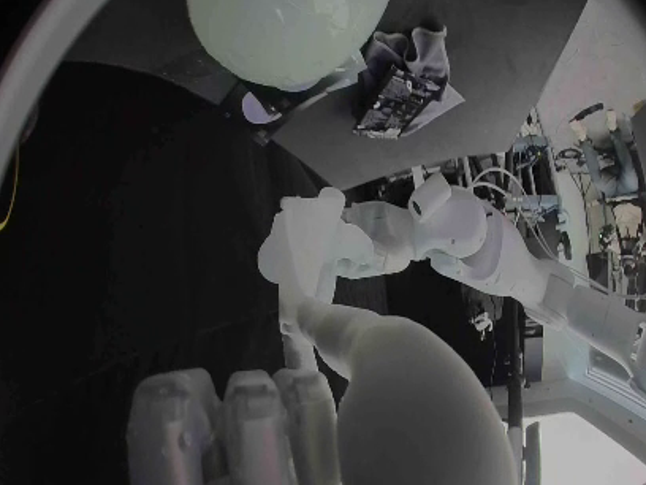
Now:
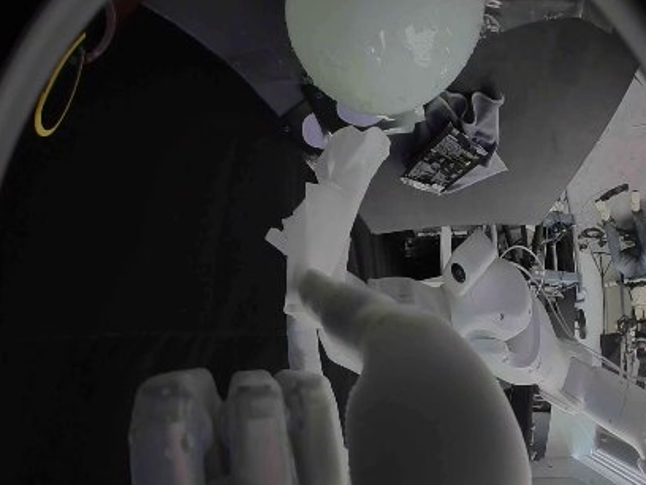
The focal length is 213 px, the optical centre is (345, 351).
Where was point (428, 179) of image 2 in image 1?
[381, 126]
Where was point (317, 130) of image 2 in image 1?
[258, 107]
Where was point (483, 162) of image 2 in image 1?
[437, 97]
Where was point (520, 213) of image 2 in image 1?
[487, 142]
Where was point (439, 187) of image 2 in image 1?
[395, 131]
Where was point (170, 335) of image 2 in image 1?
[155, 348]
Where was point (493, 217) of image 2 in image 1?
[460, 151]
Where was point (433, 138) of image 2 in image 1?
[378, 84]
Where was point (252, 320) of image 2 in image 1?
[232, 308]
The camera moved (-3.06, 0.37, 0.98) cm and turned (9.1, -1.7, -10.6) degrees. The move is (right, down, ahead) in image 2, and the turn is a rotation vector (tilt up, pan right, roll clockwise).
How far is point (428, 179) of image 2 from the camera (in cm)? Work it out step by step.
In image 1: (381, 126)
Lens distortion: too large to triangulate
Depth by eye ≈ 39.0 cm
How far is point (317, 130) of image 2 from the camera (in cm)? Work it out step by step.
In image 1: (258, 107)
Lens distortion: too large to triangulate
Depth by eye ≈ 30.4 cm
